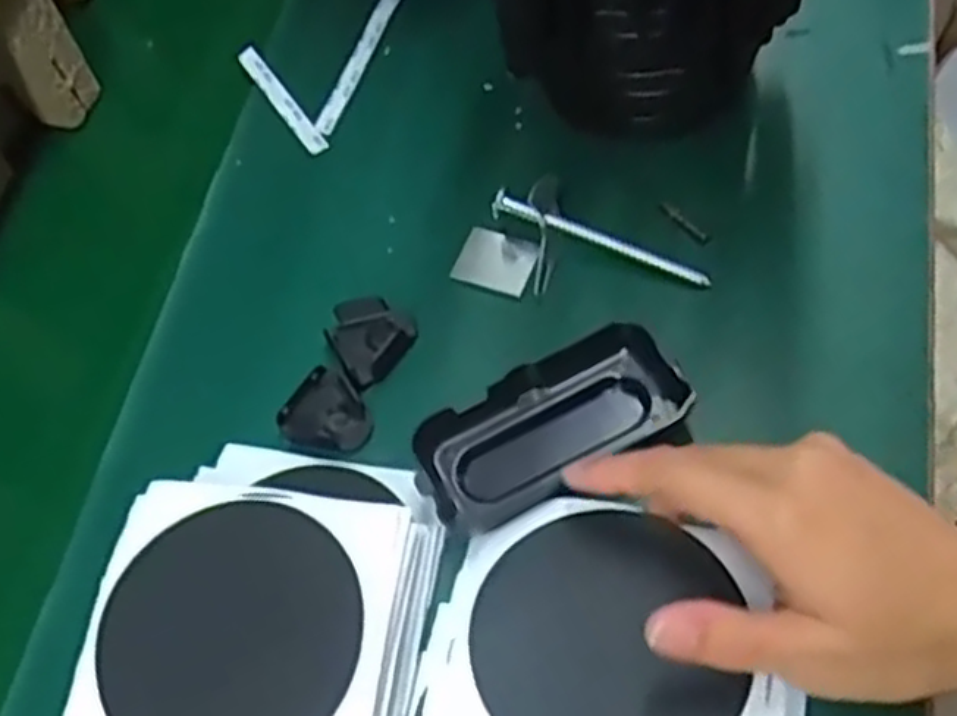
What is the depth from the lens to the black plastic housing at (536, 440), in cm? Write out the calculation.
Edges: (428, 481), (677, 369)
Physical size parallel to the image plane ≈ 11.1 cm
Size in pixels = √((677 − 428)² + (481 − 369)²) = 273 px
Focal length ≈ 960 px
Distance = focal length × physical size / size in pixels = 960 × 11.1 / 273 = 39.0 cm
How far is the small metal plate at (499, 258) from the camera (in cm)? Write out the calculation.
Edges: (460, 251), (532, 273)
Physical size parallel to the image plane ≈ 3.5 cm
Size in pixels = √((532 − 460)² + (273 − 251)²) = 75 px
Distance = focal length × physical size / size in pixels = 960 × 3.5 / 75 = 44.8 cm
